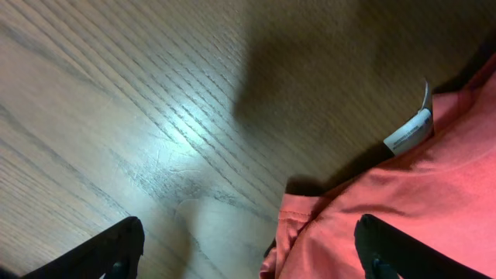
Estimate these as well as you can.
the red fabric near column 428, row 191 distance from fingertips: 13.0 cm
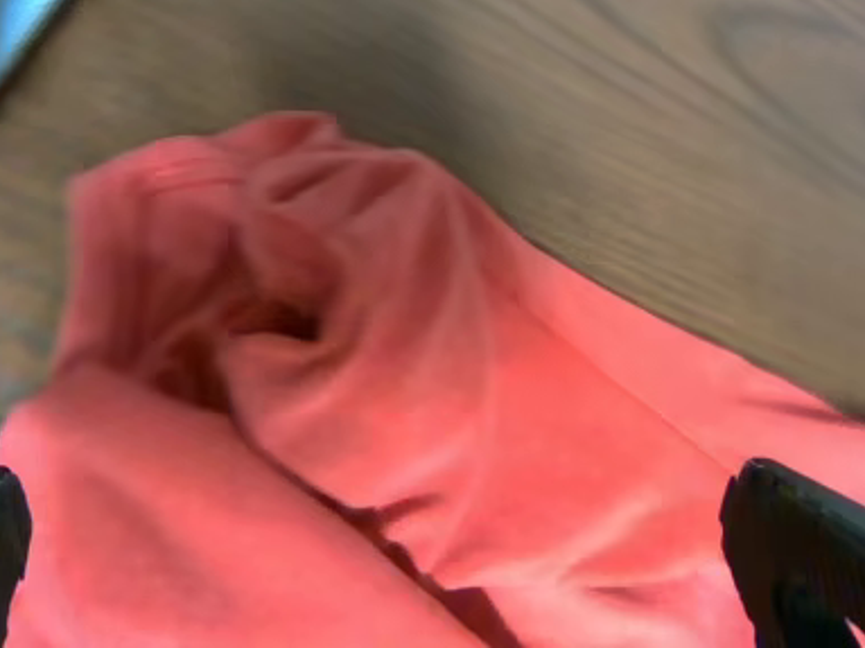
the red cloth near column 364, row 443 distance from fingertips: 9.4 cm
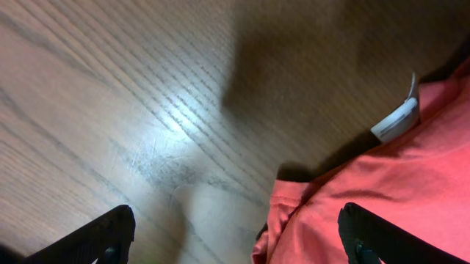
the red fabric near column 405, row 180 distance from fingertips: 12.6 cm
